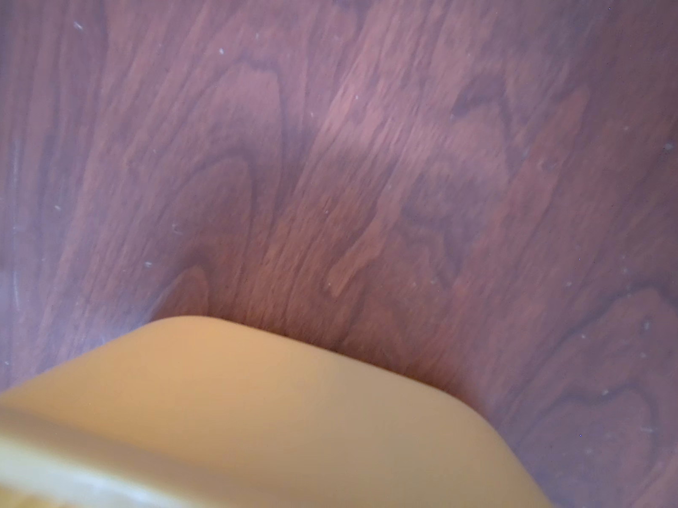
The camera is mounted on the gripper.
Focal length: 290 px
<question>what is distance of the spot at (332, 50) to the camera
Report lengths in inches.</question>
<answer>About 3.2 in.</answer>
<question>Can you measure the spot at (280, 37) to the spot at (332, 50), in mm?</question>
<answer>16 mm</answer>
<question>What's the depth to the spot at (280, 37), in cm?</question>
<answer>Depth: 8.2 cm.</answer>
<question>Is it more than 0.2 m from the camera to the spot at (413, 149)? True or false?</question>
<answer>false</answer>
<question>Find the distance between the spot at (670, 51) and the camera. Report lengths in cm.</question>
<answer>Close to 7.8 cm.</answer>
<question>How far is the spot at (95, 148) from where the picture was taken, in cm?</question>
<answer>The depth is 9.1 cm.</answer>
